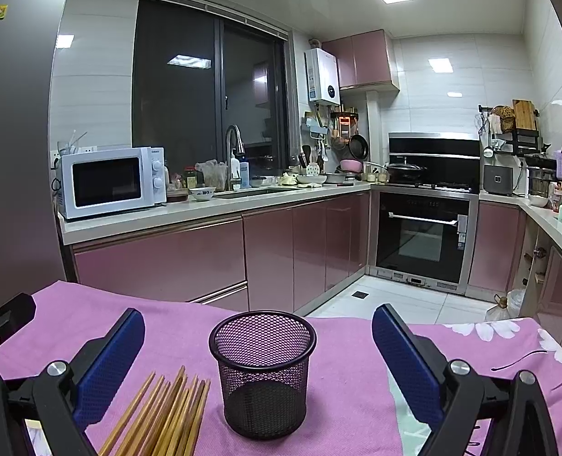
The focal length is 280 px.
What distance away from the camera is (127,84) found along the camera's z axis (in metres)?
1.18

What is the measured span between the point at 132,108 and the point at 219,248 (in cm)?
94.5

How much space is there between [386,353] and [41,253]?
2.611ft

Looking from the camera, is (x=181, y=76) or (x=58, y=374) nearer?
(x=58, y=374)

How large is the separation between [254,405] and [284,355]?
59 mm

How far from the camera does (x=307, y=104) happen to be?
2.32 meters

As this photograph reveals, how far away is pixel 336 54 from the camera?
7.791ft

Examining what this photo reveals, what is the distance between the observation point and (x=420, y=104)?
220.4 cm

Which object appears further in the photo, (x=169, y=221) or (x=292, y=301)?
(x=292, y=301)

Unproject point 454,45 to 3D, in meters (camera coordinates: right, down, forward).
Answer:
(1.650, -1.678, 1.818)

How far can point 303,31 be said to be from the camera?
218.6 centimetres

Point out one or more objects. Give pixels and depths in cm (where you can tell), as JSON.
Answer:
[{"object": "black mesh cup", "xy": [262, 378]}, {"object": "oven", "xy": [422, 236], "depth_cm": 198.5}, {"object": "chopsticks", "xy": [164, 428], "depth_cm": 19.6}]

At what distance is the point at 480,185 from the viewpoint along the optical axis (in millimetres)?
1857

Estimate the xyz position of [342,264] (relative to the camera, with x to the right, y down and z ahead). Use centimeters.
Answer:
(44.8, 26.5, 200.0)

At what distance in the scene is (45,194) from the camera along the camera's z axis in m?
0.53

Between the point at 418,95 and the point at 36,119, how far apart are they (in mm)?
2753

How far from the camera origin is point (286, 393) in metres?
0.19

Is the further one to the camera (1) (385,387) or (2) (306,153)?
(2) (306,153)
